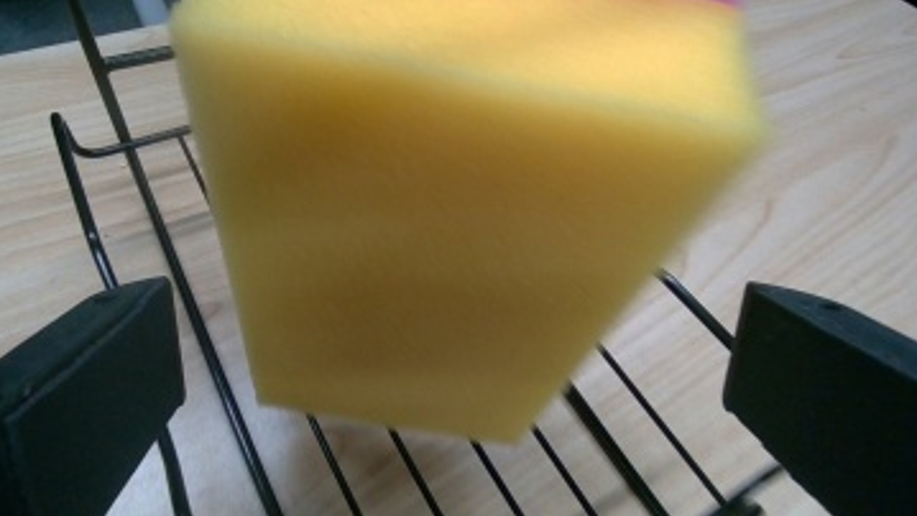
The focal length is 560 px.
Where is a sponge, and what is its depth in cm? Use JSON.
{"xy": [481, 121], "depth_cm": 6.1}
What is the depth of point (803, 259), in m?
0.24
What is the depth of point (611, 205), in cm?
6.9
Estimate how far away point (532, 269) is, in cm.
8.1
